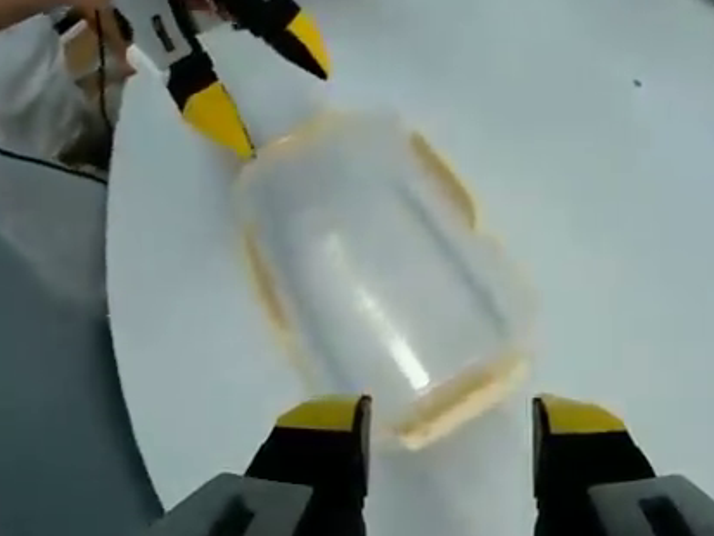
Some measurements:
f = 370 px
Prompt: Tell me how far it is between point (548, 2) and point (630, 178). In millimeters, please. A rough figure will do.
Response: approximately 342 millimeters

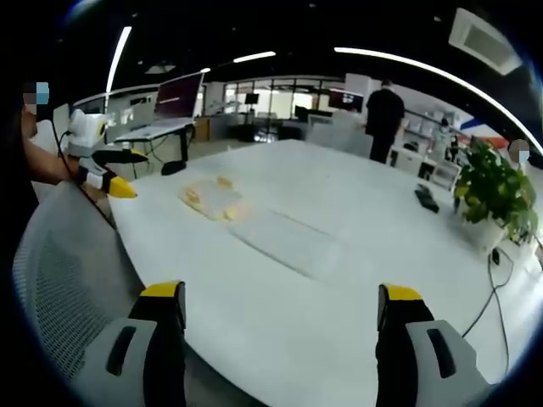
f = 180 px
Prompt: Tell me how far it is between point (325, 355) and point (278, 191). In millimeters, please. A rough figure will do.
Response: approximately 386 millimeters

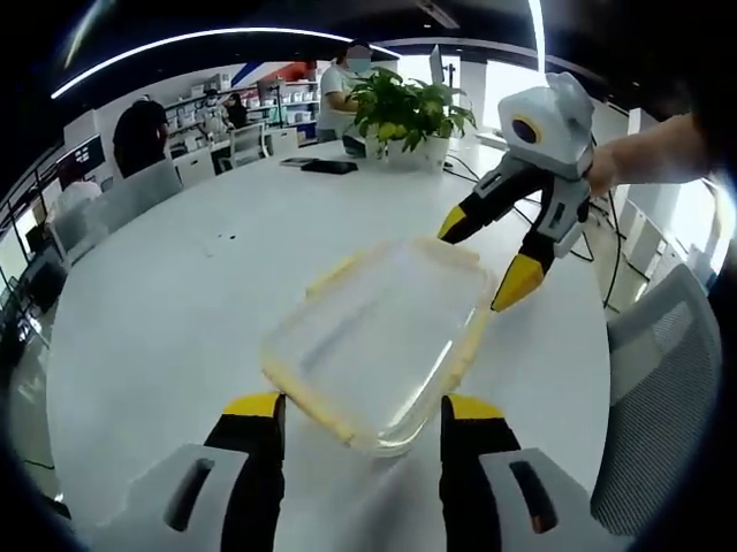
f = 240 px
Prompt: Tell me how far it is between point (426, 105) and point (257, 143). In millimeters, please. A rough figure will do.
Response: approximately 2782 millimeters

